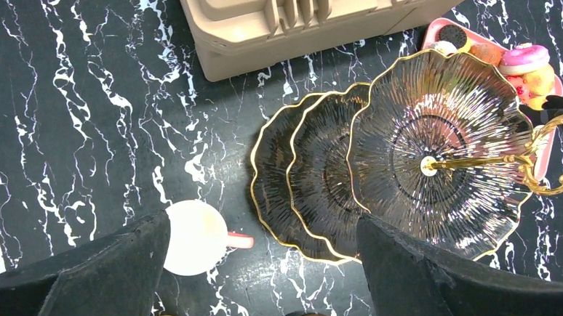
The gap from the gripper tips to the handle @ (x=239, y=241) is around 22.9 cm.
